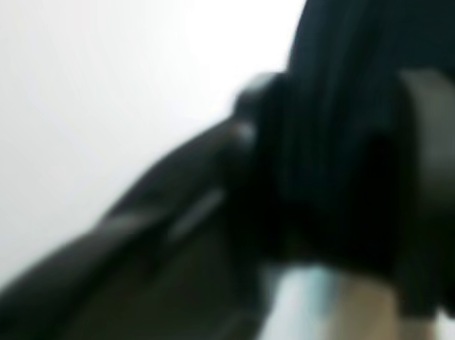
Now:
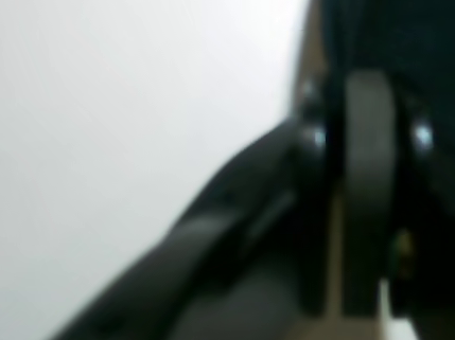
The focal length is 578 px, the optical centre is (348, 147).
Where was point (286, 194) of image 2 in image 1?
on the gripper
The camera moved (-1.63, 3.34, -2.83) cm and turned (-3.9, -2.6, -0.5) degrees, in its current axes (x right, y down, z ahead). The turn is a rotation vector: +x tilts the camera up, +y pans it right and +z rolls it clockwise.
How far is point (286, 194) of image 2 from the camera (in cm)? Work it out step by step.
In image 1: it moves with the camera, so can't triangulate
Estimated depth ≈ 8.8 cm
